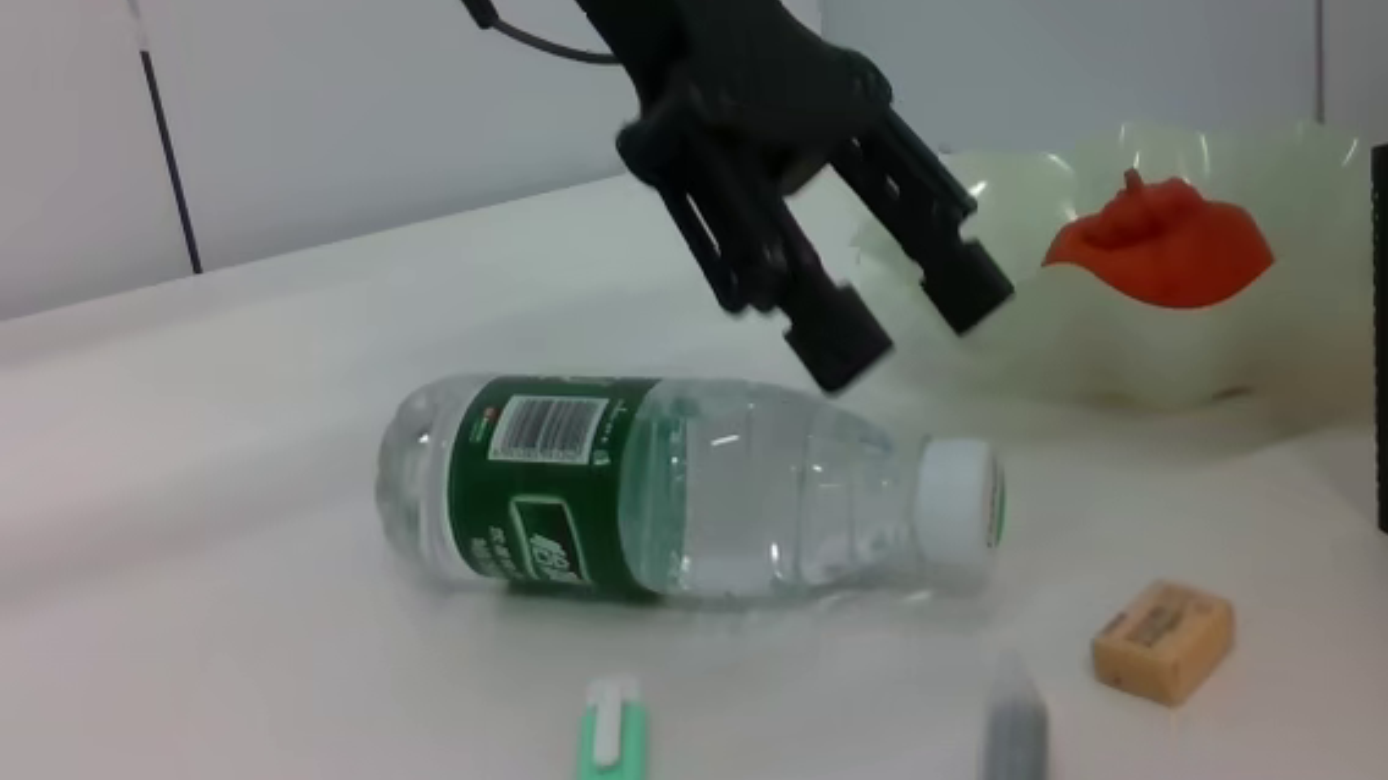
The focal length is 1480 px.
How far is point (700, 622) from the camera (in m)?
0.406
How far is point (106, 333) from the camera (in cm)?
72.2
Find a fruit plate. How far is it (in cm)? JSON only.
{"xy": [1071, 336], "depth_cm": 48.4}
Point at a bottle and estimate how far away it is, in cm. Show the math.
Pixel: (577, 487)
Opposite edges: (377, 480), (1002, 500)
Apparent span = √((1002 − 377)² + (500 − 480)²) = 625 px
Physical span ≈ 18.3 cm
Distance from the camera = focal length × physical span / apparent span = 1480 × 18.3 / 625 = 43.3 cm
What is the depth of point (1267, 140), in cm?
63.7
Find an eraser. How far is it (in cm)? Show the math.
Pixel: (1159, 649)
Opposite edges: (1119, 689), (1211, 597)
Apparent span = √((1211 − 1119)² + (689 − 597)²) = 130 px
Physical span ≈ 3.3 cm
Distance from the camera = focal length × physical span / apparent span = 1480 × 3.3 / 130 = 37.6 cm
